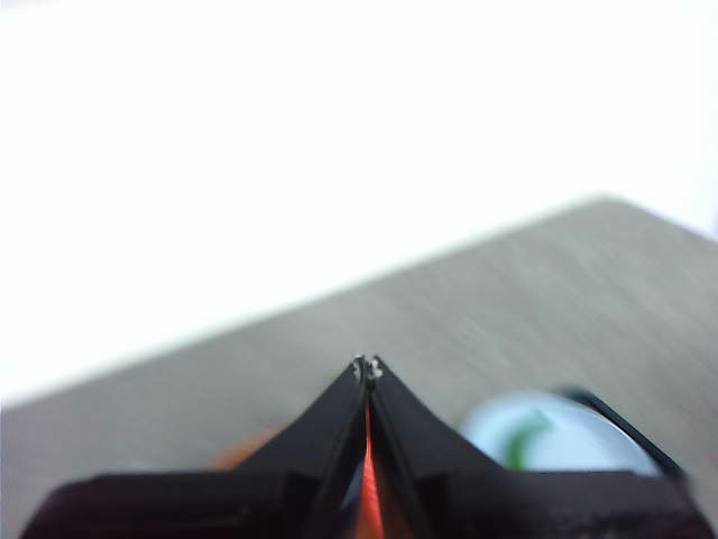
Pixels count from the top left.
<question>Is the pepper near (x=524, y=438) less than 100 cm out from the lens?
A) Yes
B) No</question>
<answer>A</answer>
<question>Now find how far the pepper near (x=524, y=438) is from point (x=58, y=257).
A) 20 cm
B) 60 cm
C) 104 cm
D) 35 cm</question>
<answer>B</answer>
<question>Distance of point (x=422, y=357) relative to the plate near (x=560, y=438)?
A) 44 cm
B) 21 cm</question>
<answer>B</answer>
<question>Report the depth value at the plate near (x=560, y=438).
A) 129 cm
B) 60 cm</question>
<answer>B</answer>
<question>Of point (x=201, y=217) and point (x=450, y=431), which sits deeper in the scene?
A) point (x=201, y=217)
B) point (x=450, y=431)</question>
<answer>A</answer>
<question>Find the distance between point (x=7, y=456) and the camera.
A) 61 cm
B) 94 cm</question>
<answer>A</answer>
